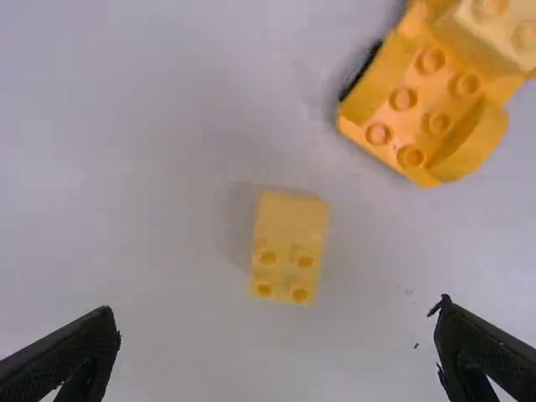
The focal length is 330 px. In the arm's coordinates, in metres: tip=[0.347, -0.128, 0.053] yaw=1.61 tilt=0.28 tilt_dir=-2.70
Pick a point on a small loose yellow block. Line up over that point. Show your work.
Small loose yellow block: at (289, 246)
Spot straight below the gripper: (290, 254)
Error right in the image ≈ 0.000 m
Error up in the image ≈ 0.003 m
Image right, in the arm's axes = (cos(yaw), sin(yaw)) = (cos(1.61), sin(1.61)) = (-0.039, 0.999)
Image up, in the arm's axes = (-sin(yaw), cos(yaw)) = (-0.999, -0.039)
Move = error right × image right + error up × image up = 0.000 × (-0.039, 0.999) + 0.003 × (-0.999, -0.039) = (-0.003, 0.000) m
New position = tip + move = (0.347, -0.128) + (-0.003, 0.000) = (0.344, -0.128) m
Length of the move = √((-0.003)² + 0.000²) = 0.003 m
Lined up already (within 0.02 m)? 0.003 < 0.02, so yes
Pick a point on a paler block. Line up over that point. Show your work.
Paler block: at (494, 28)
Spot straight below the gripper: (290, 254)
Error right in the image ≈ 0.071 m
Error up in the image ≈ 0.088 m
Image right, in the arm's axes = (cos(yaw), sin(yaw)) = (cos(1.61), sin(1.61)) = (-0.039, 0.999)
Image up, in the arm's axes = (-sin(yaw), cos(yaw)) = (-0.999, -0.039)
Move = error right × image right + error up × image up = 0.071 × (-0.039, 0.999) + 0.088 × (-0.999, -0.039) = (-0.091, 0.067) m
New position = tip + move = (0.347, -0.128) + (-0.091, 0.067) = (0.256, -0.061) m
Length of the move = √((-0.091)² + 0.067²) = 0.113 m
Lined up already (within 0.02 m)? 0.113 ≥ 0.02, so no
